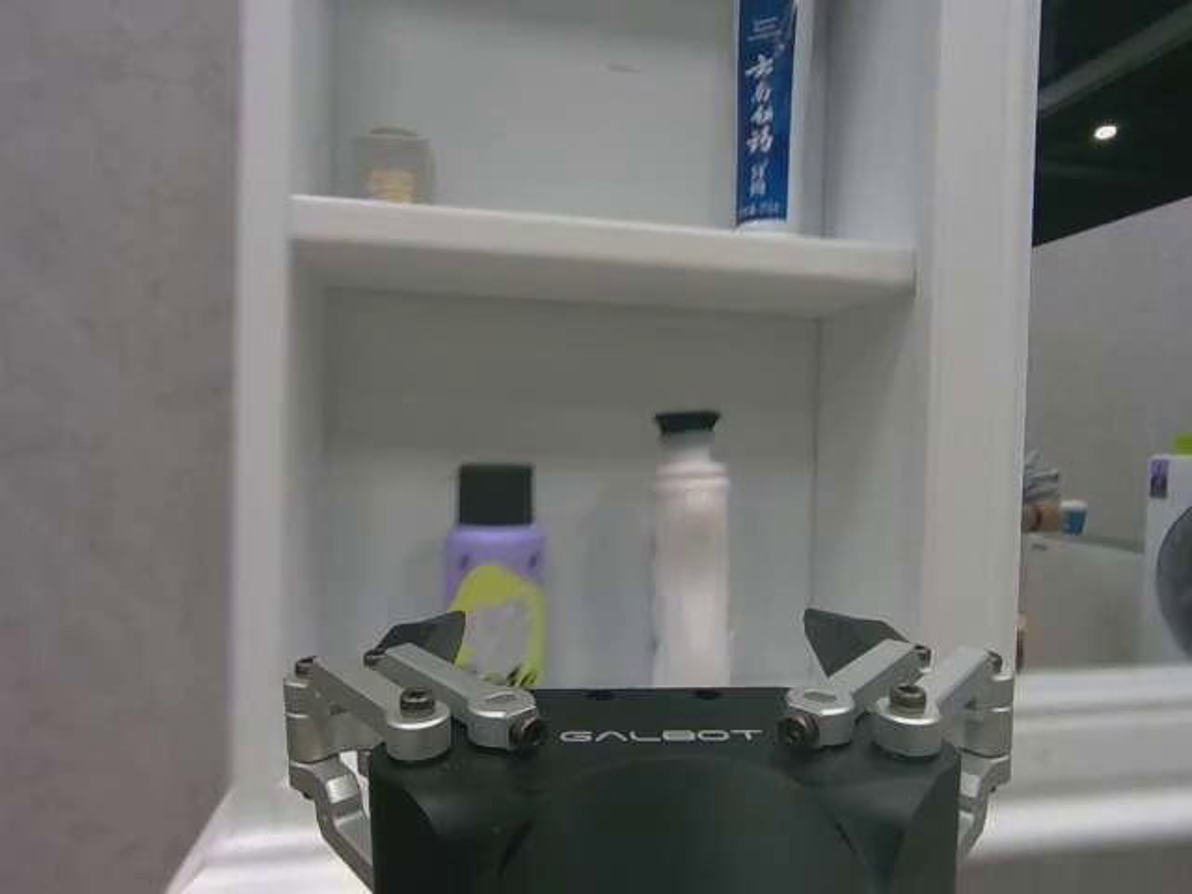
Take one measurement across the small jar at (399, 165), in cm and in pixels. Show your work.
True size ≈ 3.3 cm
Opposite edges: (354, 161), (432, 169)
Size in pixels = √((432 − 354)² + (169 − 161)²) = 78 px
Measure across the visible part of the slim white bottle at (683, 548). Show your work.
True size ≈ 3.3 cm
Opposite edges: (654, 548), (729, 548)
Size in pixels = 729 − 654 = 75 px
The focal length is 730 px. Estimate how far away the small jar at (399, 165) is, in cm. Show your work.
Distance = focal length × true size / size in pixels = 730 × 3.3 / 78 = 30.9 cm
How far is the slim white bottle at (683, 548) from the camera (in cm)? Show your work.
Distance = focal length × true size / size in pixels = 730 × 3.3 / 75 = 32.1 cm
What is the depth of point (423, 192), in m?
0.318
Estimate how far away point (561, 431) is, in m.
0.378
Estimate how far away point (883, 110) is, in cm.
33.6
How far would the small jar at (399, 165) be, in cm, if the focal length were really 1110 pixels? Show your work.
Distance = focal length × true size / size in pixels = 1110 × 3.3 / 78 = 47.0 cm
